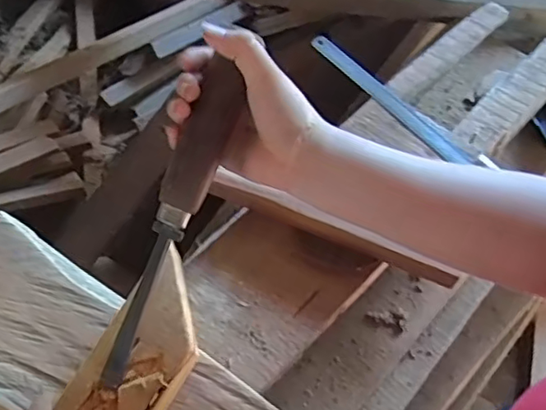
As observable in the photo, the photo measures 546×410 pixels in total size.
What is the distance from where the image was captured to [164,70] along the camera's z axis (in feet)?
3.293

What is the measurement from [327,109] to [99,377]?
3.162 feet

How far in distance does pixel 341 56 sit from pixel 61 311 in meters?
0.416

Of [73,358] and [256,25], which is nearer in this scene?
[73,358]

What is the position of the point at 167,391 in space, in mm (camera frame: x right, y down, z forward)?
(-74, 130, 401)

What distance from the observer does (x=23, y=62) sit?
94.3cm

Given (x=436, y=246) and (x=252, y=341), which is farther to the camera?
(x=252, y=341)

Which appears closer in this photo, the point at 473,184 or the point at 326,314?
the point at 473,184

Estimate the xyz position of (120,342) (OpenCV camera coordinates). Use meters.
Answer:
(-0.109, 0.098, 0.411)

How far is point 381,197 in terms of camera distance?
384 millimetres

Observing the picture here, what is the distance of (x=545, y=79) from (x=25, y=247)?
58.1 cm

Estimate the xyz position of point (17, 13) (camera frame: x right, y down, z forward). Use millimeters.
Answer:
(-433, -324, 971)

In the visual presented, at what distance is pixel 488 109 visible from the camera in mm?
640

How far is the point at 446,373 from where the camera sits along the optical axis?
800 mm

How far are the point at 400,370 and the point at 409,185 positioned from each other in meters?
0.337

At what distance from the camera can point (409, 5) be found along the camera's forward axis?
0.811m

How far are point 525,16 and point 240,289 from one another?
0.579m

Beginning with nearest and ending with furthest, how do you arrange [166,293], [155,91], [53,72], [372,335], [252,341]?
[166,293] < [252,341] < [372,335] < [53,72] < [155,91]

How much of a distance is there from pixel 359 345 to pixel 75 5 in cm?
76.0

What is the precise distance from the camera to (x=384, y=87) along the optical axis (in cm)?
65.5

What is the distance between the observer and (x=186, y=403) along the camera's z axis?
17.35 inches

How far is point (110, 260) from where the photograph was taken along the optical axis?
1030mm

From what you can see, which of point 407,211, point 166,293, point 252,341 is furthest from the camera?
point 252,341
